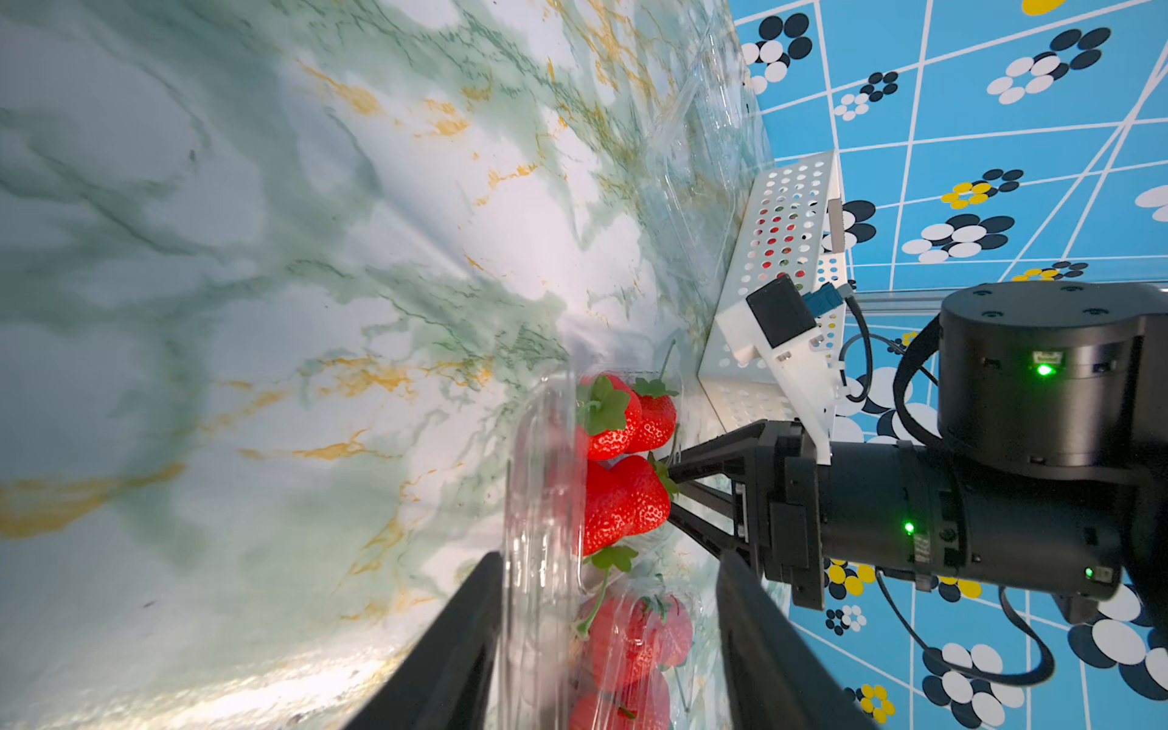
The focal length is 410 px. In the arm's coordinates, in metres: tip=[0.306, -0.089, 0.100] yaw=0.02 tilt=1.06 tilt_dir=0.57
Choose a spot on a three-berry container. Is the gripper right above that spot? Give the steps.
Three-berry container: pixel (602, 614)
Spot straight below the gripper: (396, 498)
Offset right in the picture ≈ 0.107 m
Offset up in the picture ≈ -0.087 m
Picture right, in the arm's axes = (cos(yaw), sin(yaw)) = (cos(0.02), sin(0.02)) = (1.000, 0.020)
Picture up, in the arm's axes = (-sin(yaw), cos(yaw)) = (-0.020, 1.000)
Move = offset right · picture right + offset up · picture up = 0.107 · (1.000, 0.020) + (-0.087) · (-0.020, 1.000) = (0.109, -0.085) m
New position = tip + move = (0.306, -0.089) + (0.109, -0.085) = (0.415, -0.174) m
Distance to move = √(0.109² + (-0.085)²) = 0.138 m
Lined up (within 0.02 m)? 0.138 ≥ 0.02, so no
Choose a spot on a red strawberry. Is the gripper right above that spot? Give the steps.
Red strawberry: pixel (659, 414)
Spot straight below the gripper: (396, 498)
Offset right in the picture ≈ 0.139 m
Offset up in the picture ≈ 0.012 m
Picture right, in the arm's axes = (cos(yaw), sin(yaw)) = (cos(0.02), sin(0.02)) = (1.000, 0.020)
Picture up, in the arm's axes = (-sin(yaw), cos(yaw)) = (-0.020, 1.000)
Move = offset right · picture right + offset up · picture up = 0.139 · (1.000, 0.020) + 0.012 · (-0.020, 1.000) = (0.139, 0.015) m
New position = tip + move = (0.306, -0.089) + (0.139, 0.015) = (0.445, -0.074) m
Distance to move = √(0.139² + 0.015²) = 0.140 m
Lined up (within 0.02 m)? 0.140 ≥ 0.02, so no
